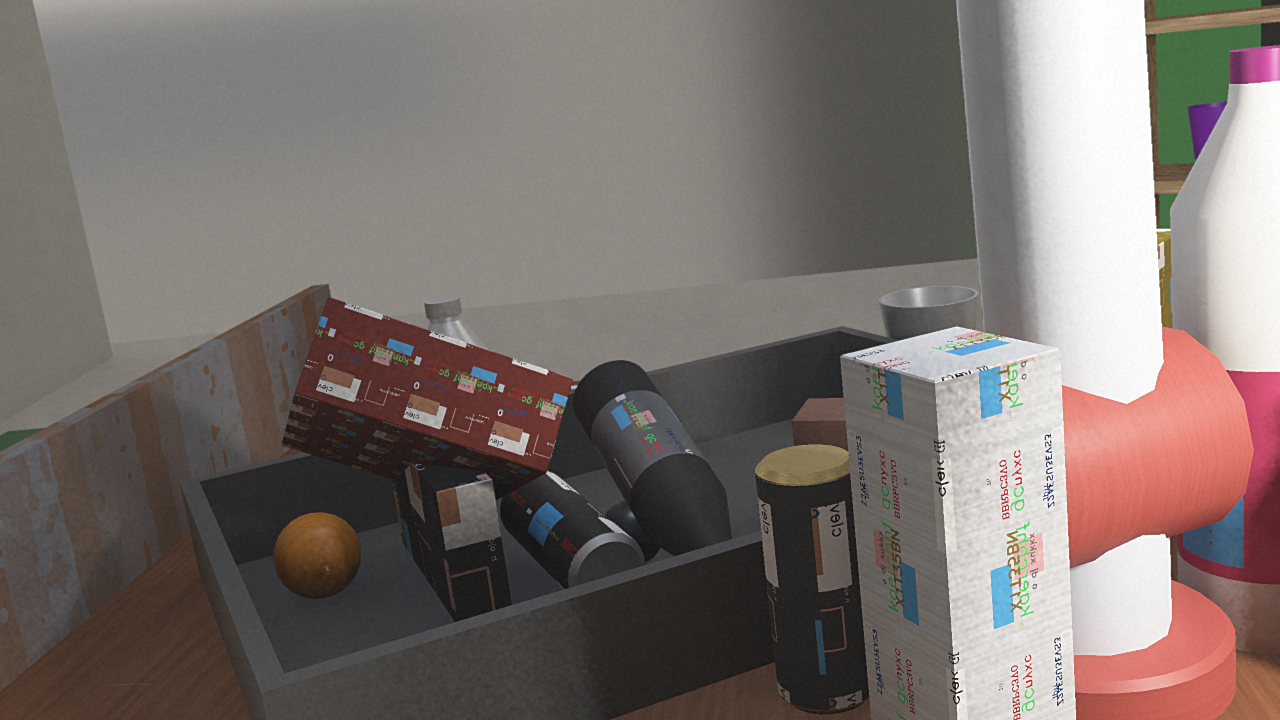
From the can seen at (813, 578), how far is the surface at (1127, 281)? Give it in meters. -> approximately 0.209 meters
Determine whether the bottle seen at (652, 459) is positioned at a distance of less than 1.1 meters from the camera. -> yep
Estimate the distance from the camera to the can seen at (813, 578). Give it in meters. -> approximately 0.640 meters
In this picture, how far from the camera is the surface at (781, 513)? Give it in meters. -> approximately 0.638 meters
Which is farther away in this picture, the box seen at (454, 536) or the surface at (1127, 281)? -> the box seen at (454, 536)
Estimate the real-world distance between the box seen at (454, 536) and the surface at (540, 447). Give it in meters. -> approximately 0.086 meters
